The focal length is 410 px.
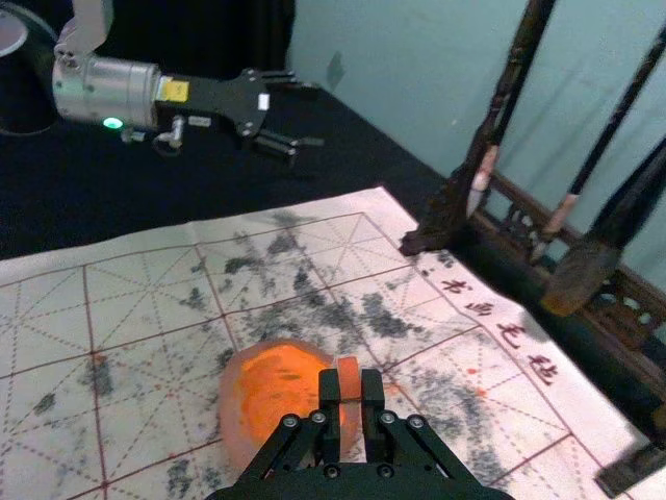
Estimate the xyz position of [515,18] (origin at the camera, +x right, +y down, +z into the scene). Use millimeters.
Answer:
(195, -244, 427)

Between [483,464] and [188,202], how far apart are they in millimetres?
377

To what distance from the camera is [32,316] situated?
0.319 metres

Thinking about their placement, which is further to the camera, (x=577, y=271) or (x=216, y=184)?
(x=216, y=184)

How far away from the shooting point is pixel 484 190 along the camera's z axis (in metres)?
0.376

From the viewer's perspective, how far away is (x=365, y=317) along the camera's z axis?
14.11 inches

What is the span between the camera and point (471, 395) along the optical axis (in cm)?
30.0

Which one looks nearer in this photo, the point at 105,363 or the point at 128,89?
the point at 105,363

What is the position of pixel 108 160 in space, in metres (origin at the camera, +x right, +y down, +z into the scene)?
(-0.276, -0.111, 0.508)

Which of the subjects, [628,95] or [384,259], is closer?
[628,95]

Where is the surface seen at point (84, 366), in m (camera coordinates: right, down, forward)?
(-0.176, 0.083, 0.291)

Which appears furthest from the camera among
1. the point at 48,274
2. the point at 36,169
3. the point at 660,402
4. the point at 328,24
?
the point at 328,24

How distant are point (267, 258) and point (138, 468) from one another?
0.686ft

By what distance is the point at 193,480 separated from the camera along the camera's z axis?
242mm

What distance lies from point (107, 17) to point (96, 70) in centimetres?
4.2

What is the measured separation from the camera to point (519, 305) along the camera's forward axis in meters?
0.373

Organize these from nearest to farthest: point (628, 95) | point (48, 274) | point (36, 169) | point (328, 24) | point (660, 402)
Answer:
point (628, 95) → point (660, 402) → point (48, 274) → point (36, 169) → point (328, 24)

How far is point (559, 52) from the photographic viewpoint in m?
0.408

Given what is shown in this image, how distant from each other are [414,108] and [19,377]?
1.824 ft

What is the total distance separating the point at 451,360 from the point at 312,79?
2.329ft

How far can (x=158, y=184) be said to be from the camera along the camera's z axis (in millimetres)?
480

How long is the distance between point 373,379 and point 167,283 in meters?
0.264

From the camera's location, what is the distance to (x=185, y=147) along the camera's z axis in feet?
1.828
